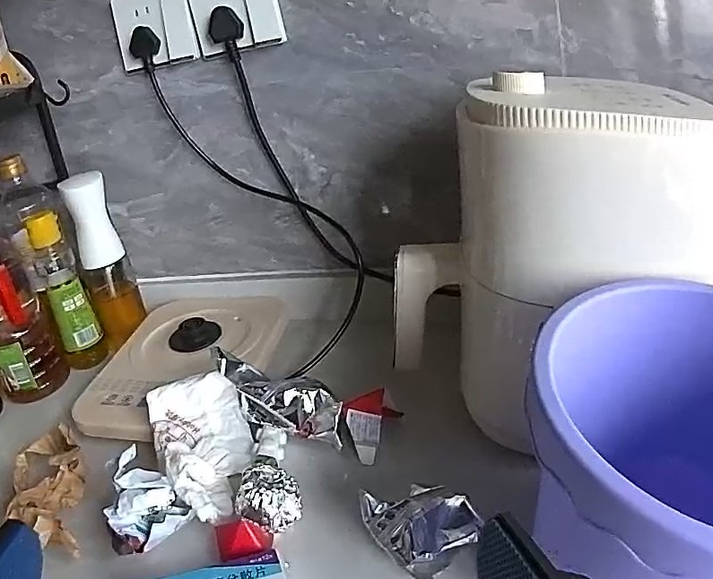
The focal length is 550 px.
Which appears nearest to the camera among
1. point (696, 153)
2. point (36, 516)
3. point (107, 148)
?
point (696, 153)

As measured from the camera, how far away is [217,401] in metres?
0.432

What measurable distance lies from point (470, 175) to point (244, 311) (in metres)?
0.326

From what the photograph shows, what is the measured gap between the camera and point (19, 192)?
54.2 centimetres

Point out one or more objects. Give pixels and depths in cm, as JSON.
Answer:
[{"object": "white air fryer", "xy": [598, 232], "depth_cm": 30.0}, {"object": "purple bucket", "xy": [706, 447], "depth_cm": 29.5}]

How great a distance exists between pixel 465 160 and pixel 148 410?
1.018ft

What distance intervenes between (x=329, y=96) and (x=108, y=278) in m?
0.310

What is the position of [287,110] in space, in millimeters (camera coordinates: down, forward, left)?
(-179, 529, 63)

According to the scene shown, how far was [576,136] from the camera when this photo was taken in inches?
11.13

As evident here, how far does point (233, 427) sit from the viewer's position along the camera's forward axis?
424mm

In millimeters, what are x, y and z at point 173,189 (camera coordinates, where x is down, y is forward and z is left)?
(-115, 585, 199)

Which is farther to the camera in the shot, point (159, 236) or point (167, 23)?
point (159, 236)

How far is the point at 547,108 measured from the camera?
0.291 metres

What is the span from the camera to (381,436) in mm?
438

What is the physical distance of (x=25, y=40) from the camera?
1.677 feet

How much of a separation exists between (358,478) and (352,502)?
0.025 m

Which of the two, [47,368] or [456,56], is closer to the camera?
[456,56]

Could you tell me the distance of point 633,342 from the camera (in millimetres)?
295
